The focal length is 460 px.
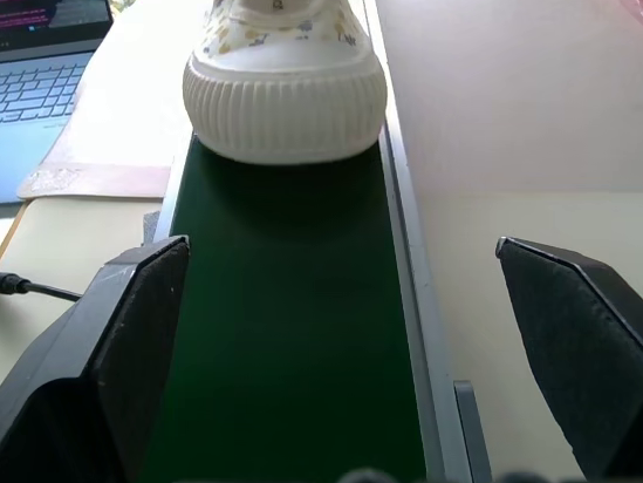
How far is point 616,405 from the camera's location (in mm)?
67

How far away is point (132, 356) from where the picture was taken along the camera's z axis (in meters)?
0.068

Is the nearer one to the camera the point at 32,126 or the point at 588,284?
the point at 588,284

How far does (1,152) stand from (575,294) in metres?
0.441

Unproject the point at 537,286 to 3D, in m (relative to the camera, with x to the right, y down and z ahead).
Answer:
(0.041, 0.009, 0.090)

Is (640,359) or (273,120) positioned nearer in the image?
(640,359)

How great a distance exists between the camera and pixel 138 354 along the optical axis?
7.0 centimetres

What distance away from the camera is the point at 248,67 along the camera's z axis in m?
0.181

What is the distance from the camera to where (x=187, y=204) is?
208mm

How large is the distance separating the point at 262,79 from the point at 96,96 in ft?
0.677

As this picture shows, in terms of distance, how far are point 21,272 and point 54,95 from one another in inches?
10.64

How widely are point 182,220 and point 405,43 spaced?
23.4cm

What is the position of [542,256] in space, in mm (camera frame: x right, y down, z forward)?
(42, 3, 88)

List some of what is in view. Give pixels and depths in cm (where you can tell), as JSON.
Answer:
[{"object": "green conveyor belt", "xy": [287, 347]}, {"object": "shoe", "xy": [284, 59], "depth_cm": 18.3}]

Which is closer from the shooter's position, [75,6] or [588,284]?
[588,284]

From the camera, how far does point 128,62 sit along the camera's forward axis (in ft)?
1.168

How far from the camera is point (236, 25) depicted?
0.641 feet

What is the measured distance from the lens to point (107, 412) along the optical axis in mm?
60
